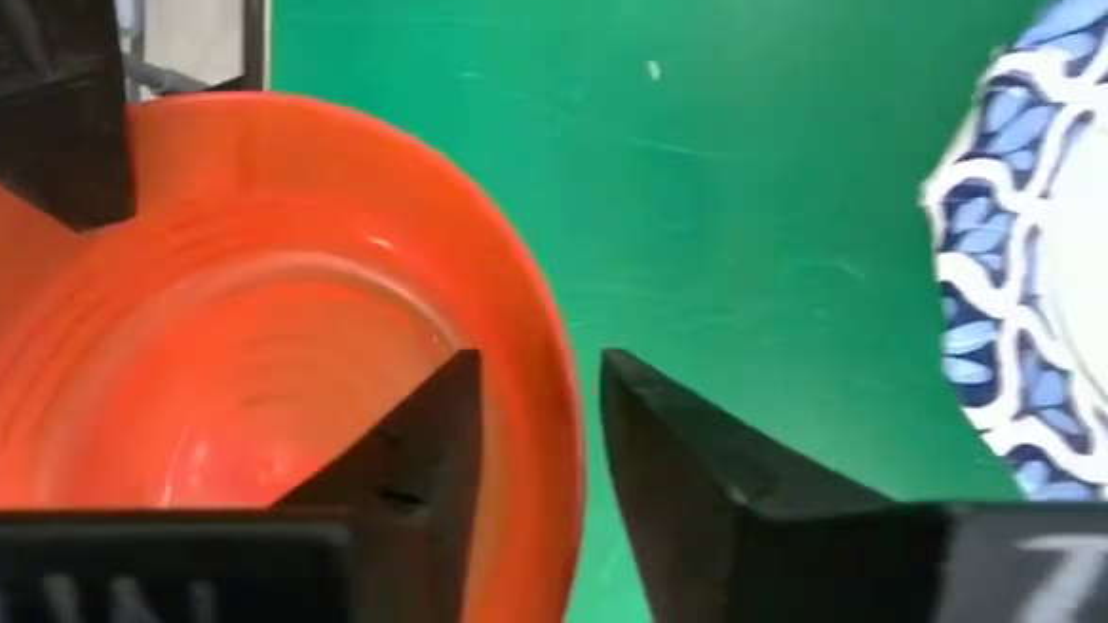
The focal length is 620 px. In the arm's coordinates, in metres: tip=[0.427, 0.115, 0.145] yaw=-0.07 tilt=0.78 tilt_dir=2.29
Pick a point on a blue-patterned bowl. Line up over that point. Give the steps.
Blue-patterned bowl: pixel (1017, 185)
Spot straight below the gripper: (747, 385)
Gap right in the image ≈ 0.076 m
Gap up in the image ≈ 0.049 m
Image right, in the arm's axes = (cos(yaw), sin(yaw)) = (cos(-0.07), sin(-0.07)) = (0.998, -0.070)
Image up, in the arm's axes = (-sin(yaw), cos(yaw)) = (0.070, 0.998)
Move = gap right × image right + gap up × image up = 0.076 × (0.998, -0.070) + 0.049 × (0.070, 0.998) = (0.079, 0.044) m
Goal = tip + move = (0.427, 0.115) + (0.079, 0.044) = (0.506, 0.159) m
Distance to move = √(0.079² + 0.044²) = 0.090 m
Lined up already (within 0.02 m)? 0.090 ≥ 0.02, so no
